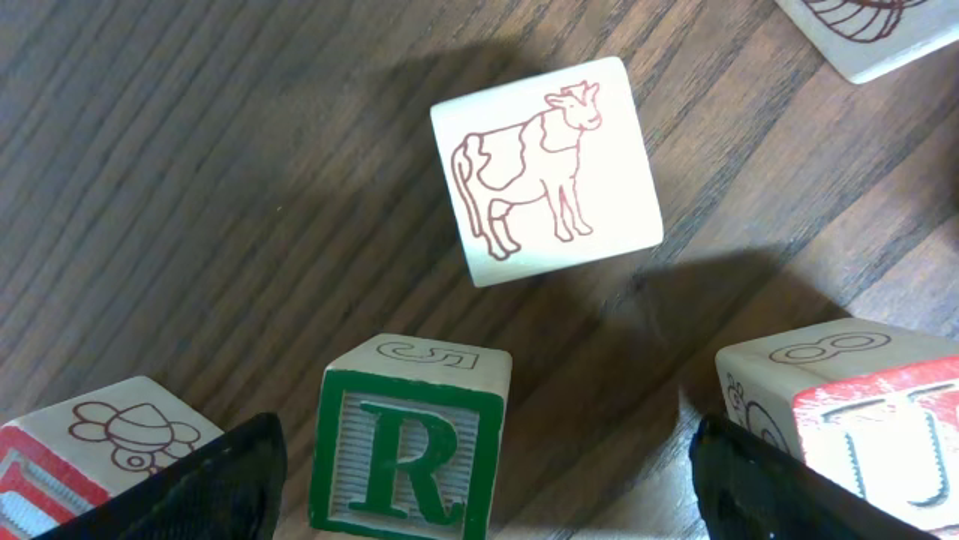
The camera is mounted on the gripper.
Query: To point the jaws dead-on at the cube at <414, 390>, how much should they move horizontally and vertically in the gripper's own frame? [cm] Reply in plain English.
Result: Before approaching the cube at <414, 390>, the arm must first move 1.0cm left and 2.2cm up.
